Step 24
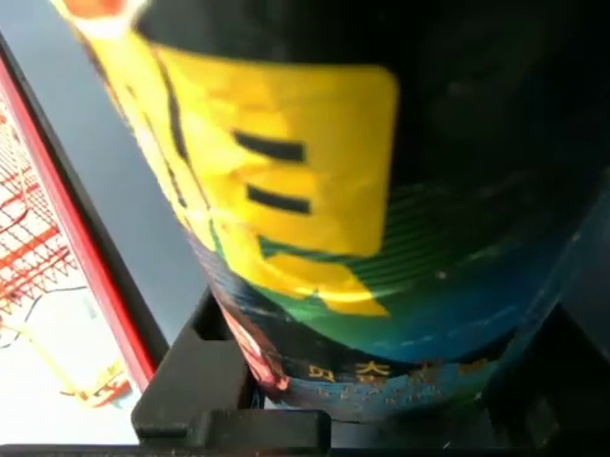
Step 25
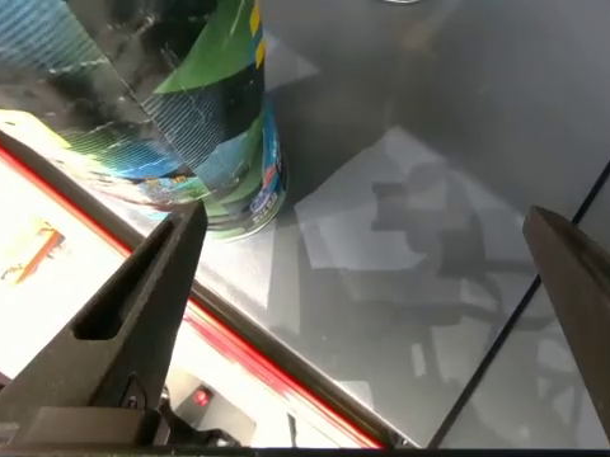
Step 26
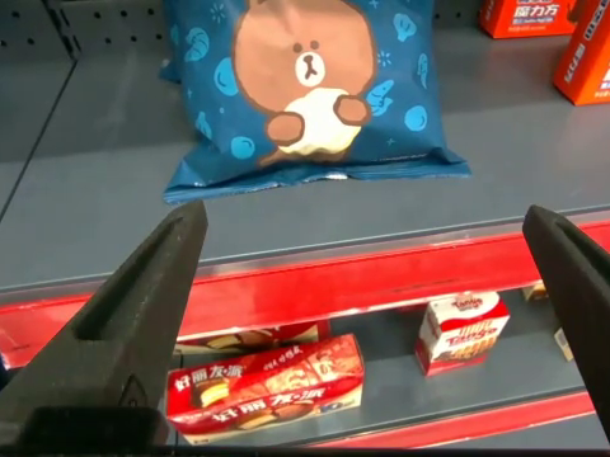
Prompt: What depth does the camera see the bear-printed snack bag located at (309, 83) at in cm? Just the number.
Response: 24.7

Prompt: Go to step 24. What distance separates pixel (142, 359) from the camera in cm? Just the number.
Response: 18.6

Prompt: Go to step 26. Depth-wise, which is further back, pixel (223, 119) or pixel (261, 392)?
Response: pixel (261, 392)

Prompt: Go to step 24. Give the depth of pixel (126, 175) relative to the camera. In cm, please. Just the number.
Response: 25.8

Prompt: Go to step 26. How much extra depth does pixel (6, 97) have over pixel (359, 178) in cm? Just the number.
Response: 9.9

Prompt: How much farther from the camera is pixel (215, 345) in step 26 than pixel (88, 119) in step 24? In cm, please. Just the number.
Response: 26.8

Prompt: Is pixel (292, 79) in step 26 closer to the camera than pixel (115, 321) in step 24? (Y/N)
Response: N

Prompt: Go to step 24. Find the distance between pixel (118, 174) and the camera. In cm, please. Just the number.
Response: 26.0

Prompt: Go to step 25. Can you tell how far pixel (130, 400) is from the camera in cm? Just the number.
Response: 7.8

